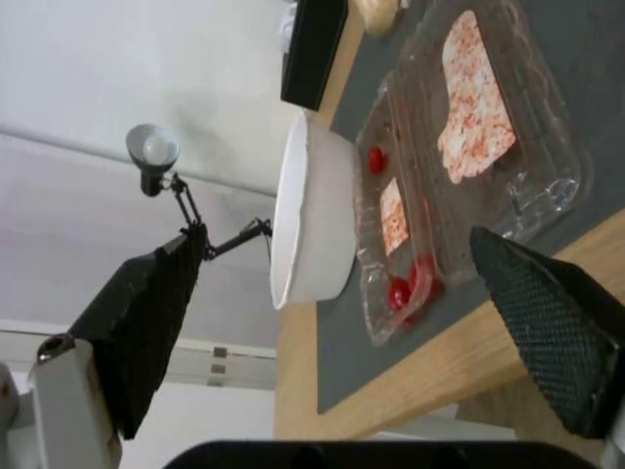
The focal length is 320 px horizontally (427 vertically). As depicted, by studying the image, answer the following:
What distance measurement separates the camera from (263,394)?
1095 millimetres

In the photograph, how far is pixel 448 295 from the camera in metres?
0.252

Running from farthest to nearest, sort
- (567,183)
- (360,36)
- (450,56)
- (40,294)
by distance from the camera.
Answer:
(40,294) → (360,36) → (450,56) → (567,183)

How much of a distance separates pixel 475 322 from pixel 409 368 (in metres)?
0.084

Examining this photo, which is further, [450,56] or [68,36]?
[68,36]

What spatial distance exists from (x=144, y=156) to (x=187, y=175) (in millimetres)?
314

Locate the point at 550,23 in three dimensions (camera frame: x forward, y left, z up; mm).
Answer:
(194, -146, 98)

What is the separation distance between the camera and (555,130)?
0.184 metres

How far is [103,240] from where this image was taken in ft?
3.348

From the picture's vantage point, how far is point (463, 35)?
263mm

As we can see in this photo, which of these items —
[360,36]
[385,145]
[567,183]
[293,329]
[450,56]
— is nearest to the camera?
[567,183]

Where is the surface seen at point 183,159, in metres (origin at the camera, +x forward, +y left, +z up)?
(1.050, 0.441, 0.186)

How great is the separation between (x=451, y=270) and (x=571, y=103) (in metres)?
0.112

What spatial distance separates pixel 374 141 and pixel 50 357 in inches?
14.36

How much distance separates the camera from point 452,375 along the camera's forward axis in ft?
0.792

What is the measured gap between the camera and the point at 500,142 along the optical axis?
0.208 metres

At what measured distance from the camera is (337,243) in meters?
0.412

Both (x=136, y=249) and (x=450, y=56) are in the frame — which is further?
(x=136, y=249)

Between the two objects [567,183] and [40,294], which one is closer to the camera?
[567,183]

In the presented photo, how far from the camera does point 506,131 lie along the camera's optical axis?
208mm

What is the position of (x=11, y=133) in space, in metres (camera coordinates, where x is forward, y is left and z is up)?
(0.959, 0.937, 0.232)

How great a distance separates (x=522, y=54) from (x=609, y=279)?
0.122 m

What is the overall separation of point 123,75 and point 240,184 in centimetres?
43.0
